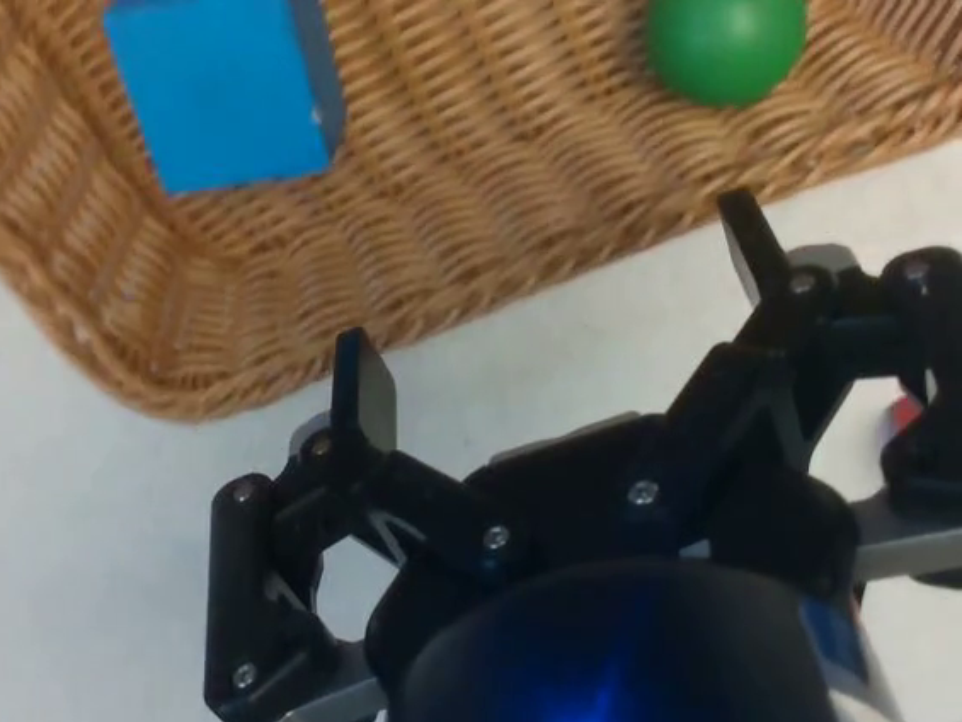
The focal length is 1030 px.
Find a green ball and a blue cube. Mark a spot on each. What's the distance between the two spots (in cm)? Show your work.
Green ball: at (721, 51), depth ≈ 28.2 cm
Blue cube: at (234, 85), depth ≈ 27.5 cm
Offset in the image plane ≈ 13.1 cm
Depth offset = 28.2 - 27.5 = 0.7 cm
Straight-line distance = sqrt(offset in the image plane^2 + depth offset^2) = sqrt(13.1^2 + 0.7^2) = 13.1 cm
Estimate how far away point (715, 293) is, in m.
0.38
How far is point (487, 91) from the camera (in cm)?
32.4
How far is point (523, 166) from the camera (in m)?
0.33
